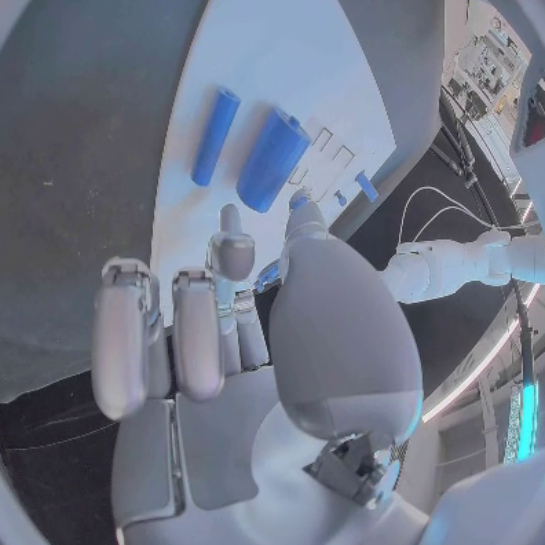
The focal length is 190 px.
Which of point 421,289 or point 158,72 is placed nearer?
point 158,72

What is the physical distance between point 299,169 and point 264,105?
2.69 inches

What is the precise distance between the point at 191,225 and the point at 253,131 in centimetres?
8.4

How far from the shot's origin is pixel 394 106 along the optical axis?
0.609 feet

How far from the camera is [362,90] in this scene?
0.136 meters

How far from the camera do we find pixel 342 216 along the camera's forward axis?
426mm

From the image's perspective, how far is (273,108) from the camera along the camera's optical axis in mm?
111

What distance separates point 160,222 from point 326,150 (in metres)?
0.160

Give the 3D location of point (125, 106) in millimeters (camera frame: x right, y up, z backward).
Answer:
(-75, 66, -62)

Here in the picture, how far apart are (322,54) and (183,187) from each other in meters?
0.128

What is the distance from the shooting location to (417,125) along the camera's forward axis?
0.281m

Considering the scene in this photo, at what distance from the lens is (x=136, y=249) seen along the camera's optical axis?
0.452 ft

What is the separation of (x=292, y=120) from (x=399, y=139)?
31.6 centimetres

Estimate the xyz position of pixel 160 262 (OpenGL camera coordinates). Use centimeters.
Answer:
(-11.0, 0.7, -16.4)

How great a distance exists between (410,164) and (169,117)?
704 mm

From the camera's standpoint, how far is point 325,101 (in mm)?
128

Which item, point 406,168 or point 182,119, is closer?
point 182,119

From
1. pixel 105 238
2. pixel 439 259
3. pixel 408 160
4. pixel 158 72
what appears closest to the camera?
pixel 158 72

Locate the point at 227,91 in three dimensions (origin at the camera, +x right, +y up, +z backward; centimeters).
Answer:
(-2.5, 8.0, -8.2)

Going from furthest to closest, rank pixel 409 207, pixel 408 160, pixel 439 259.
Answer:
1. pixel 409 207
2. pixel 408 160
3. pixel 439 259

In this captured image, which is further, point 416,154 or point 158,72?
point 416,154

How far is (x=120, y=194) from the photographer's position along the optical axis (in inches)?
3.74

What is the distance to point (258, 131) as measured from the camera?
4.75 inches
